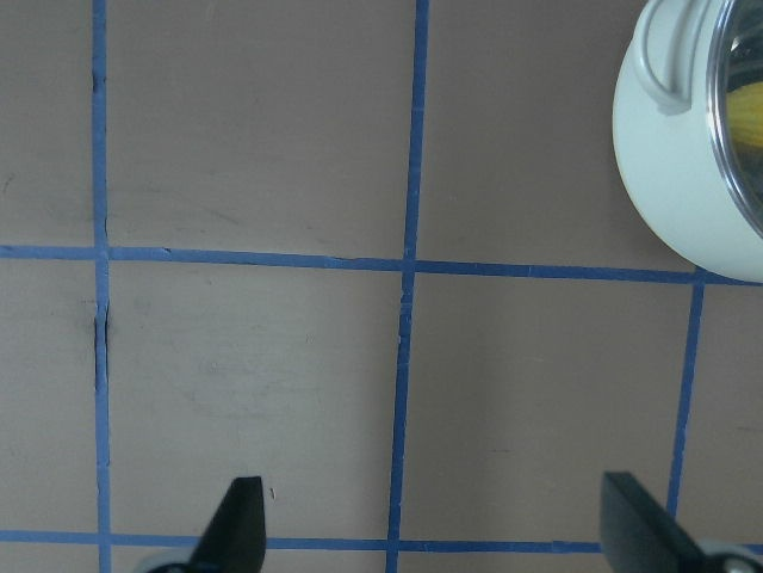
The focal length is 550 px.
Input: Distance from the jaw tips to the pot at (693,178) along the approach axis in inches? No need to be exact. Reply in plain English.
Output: The axial distance from the jaws to the pot at (693,178) is 7 inches.
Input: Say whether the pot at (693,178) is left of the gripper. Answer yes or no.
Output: no
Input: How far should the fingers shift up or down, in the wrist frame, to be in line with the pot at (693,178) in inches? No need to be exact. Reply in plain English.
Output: Seen from the wrist camera, the pot at (693,178) sits off the gripper axis vertically, at 4 inches up.
